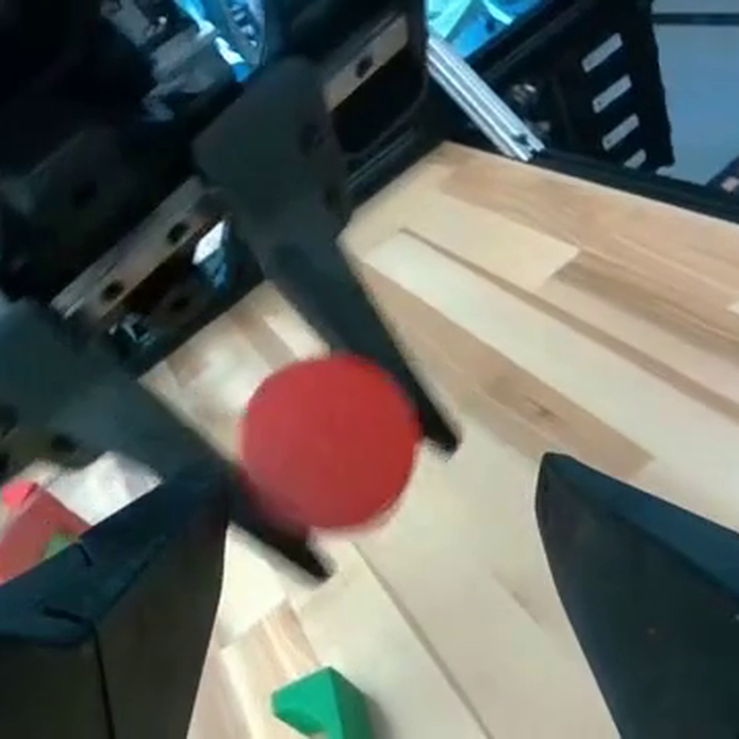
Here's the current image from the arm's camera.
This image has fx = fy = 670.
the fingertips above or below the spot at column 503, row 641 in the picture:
Above.
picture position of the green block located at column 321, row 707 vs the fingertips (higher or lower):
Lower.
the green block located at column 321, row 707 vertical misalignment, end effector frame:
Down 15.8cm.
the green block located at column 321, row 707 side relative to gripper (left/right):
Left.
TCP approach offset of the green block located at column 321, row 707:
10.6cm.
